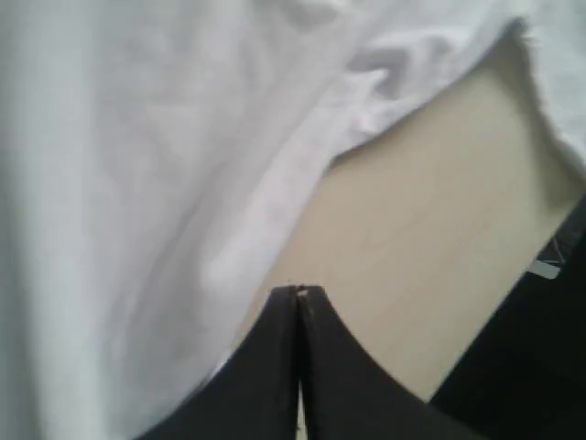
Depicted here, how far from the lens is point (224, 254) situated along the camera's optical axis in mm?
212

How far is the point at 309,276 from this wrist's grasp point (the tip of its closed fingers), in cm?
9.9

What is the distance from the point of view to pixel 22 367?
0.188 m

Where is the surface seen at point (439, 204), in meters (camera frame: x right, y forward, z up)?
(0.077, 0.236, -0.003)

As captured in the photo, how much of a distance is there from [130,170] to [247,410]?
0.150 meters

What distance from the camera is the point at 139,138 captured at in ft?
0.645

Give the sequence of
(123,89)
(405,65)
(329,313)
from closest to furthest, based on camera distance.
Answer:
(329,313) → (123,89) → (405,65)

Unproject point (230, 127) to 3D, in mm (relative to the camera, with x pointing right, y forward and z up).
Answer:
(-29, 217, 34)

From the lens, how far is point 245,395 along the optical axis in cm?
6.9

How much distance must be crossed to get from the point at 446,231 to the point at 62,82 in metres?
0.194

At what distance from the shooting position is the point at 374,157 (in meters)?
0.234

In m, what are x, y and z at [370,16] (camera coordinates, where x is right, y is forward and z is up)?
(0.038, 0.222, 0.089)

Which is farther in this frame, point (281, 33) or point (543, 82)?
point (543, 82)

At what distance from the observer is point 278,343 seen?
87 millimetres

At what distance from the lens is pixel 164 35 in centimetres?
20.4

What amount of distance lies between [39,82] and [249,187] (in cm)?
9.9

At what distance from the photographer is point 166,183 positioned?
206 millimetres

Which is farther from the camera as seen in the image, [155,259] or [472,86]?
[472,86]

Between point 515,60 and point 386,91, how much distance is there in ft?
0.272

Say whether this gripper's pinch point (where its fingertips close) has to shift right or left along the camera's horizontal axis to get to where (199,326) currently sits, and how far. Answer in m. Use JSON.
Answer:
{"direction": "left", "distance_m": 0.043}

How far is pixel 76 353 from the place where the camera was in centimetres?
19.2

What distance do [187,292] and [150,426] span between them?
0.057 metres

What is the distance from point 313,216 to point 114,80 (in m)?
0.110

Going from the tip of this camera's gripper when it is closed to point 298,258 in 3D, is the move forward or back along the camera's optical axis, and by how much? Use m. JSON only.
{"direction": "forward", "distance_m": 0.099}

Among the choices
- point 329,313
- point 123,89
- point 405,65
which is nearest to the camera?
point 329,313

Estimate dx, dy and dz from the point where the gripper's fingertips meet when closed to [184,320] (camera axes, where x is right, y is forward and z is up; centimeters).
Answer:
(-5.0, 8.4, -2.2)

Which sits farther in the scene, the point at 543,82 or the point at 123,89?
the point at 543,82
